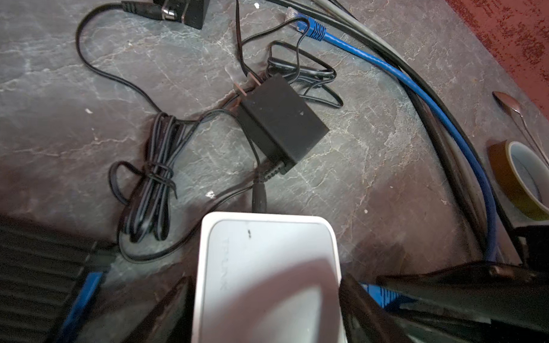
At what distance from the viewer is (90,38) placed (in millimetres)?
124

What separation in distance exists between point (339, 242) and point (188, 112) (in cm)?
12.9

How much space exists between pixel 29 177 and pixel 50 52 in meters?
0.072

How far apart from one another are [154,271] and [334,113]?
0.168 metres

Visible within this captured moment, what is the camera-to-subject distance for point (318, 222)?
0.109 meters

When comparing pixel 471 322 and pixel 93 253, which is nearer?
pixel 93 253

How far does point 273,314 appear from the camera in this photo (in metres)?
0.086

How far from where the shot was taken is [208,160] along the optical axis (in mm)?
125

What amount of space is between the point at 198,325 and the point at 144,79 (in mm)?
134

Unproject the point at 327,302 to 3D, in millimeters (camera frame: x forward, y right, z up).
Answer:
(96, 24, -57)

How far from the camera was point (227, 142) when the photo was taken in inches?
5.27

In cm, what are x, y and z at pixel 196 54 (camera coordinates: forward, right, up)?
(15.0, -5.9, 8.2)

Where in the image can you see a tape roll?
(527,178)

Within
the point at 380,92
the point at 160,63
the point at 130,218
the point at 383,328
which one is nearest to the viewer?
the point at 383,328

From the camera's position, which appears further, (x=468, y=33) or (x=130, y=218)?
(x=468, y=33)

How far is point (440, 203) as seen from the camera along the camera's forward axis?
0.192m

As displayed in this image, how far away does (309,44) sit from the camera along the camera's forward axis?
0.205 meters

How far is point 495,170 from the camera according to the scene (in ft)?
0.803
